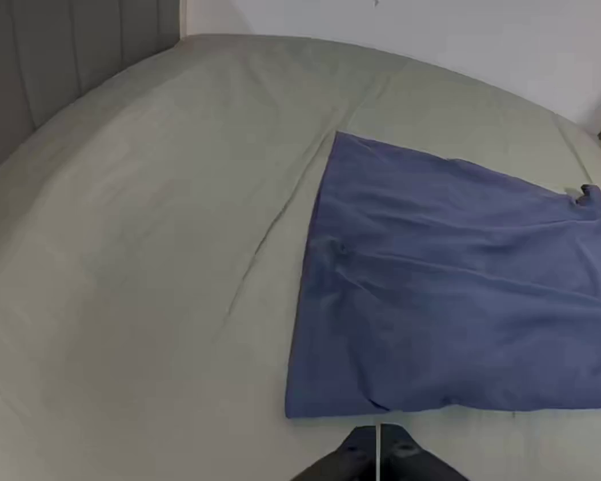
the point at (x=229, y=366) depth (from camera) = 0.218 meters.
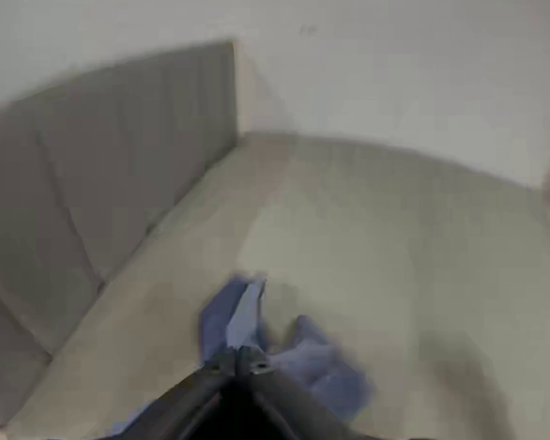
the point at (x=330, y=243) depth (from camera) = 0.561 meters.
